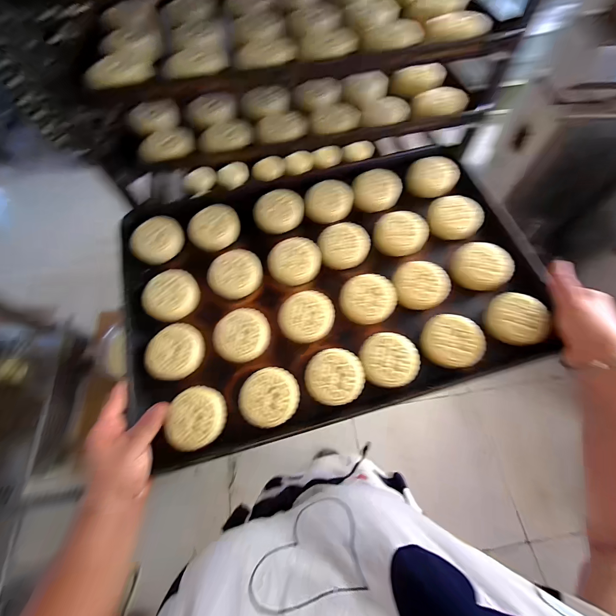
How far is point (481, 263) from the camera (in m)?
0.422
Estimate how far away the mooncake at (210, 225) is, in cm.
47.6
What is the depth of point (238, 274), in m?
0.432
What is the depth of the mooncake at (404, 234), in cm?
46.7
